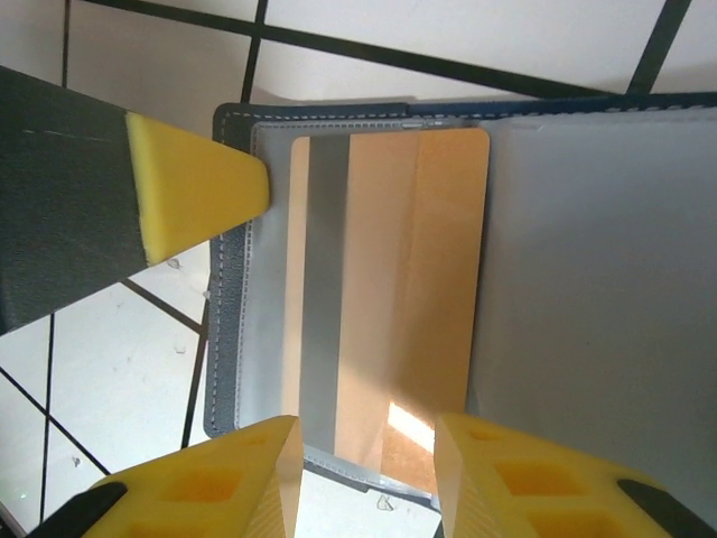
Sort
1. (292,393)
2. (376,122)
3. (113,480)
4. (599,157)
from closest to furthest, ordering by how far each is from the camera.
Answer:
1. (113,480)
2. (599,157)
3. (376,122)
4. (292,393)

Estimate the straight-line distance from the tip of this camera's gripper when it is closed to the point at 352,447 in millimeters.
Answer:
36

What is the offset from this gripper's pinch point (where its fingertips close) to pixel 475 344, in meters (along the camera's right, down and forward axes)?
(0.026, -0.017, 0.014)

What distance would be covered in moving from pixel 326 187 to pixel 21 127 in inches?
2.59

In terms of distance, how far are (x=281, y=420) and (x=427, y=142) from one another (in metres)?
0.068

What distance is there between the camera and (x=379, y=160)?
0.109 m

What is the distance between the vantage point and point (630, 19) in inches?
3.28

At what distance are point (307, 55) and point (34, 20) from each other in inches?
5.63

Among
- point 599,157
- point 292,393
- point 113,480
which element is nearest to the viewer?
point 113,480

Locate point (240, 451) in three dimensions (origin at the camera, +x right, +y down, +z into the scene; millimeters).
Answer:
(-20, 30, 74)

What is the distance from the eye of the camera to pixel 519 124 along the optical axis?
9.5 centimetres

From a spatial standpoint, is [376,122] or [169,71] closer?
[376,122]

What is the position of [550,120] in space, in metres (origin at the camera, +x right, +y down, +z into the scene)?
(0.040, -0.032, 0.092)

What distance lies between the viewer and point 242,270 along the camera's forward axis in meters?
0.135

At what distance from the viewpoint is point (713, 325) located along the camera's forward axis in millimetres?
83

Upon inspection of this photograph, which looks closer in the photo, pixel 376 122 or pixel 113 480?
pixel 113 480

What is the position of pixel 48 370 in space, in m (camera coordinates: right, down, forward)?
(-0.158, 0.049, 0.223)

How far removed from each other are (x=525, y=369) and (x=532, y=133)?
0.053m

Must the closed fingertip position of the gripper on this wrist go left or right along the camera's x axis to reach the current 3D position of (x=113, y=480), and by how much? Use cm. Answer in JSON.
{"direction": "left", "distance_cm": 3.8}

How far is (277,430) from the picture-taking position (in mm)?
81

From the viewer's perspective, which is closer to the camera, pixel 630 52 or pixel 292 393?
pixel 630 52

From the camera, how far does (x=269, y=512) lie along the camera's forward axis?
6.6 centimetres

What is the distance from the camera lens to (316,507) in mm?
143

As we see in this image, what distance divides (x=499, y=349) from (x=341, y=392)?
0.150 ft

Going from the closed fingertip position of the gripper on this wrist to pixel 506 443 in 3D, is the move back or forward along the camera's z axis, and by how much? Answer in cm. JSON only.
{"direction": "back", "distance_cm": 1.9}

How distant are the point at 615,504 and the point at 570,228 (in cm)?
5.5

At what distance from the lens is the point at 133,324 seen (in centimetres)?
17.9
